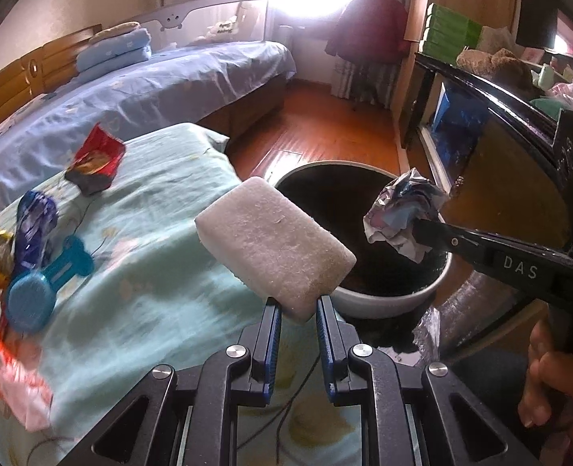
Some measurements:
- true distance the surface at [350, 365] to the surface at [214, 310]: 9.7 centimeters
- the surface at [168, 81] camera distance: 57.1 centimeters
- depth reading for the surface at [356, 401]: 6.2 centimeters
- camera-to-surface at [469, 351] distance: 30.3 centimeters
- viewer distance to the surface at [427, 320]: 42.2 centimeters
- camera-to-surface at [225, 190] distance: 21.6 centimeters
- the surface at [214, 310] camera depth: 14.2 centimeters
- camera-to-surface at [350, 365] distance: 7.1 centimeters
